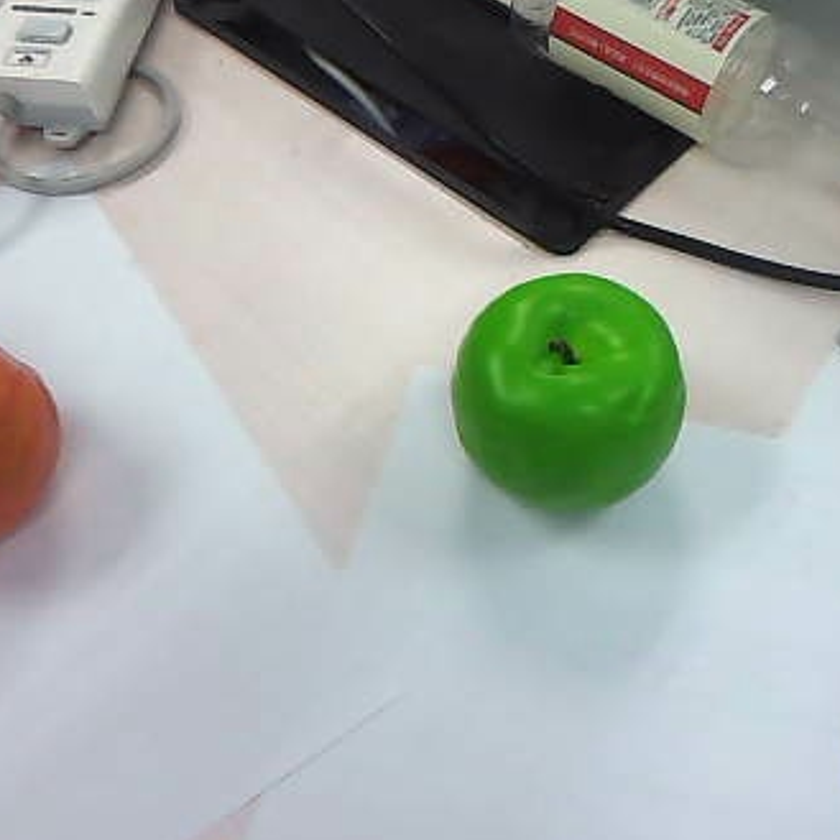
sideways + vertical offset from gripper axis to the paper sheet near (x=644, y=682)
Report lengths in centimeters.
right 4.6 / down 23.8
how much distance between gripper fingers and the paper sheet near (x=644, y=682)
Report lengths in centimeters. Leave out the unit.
30.9
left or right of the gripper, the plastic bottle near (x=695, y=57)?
right
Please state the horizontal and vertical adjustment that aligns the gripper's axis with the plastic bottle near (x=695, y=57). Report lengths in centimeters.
right 7.6 / down 10.5
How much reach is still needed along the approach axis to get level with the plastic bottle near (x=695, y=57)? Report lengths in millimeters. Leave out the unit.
409
